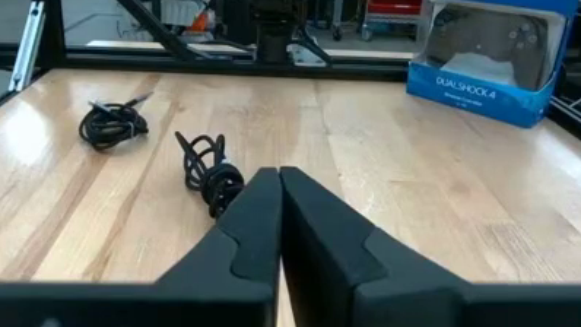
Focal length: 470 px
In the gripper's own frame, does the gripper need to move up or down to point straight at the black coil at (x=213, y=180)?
down
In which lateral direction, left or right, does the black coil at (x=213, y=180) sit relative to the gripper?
left
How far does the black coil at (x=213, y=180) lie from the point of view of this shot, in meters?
about 0.386 m
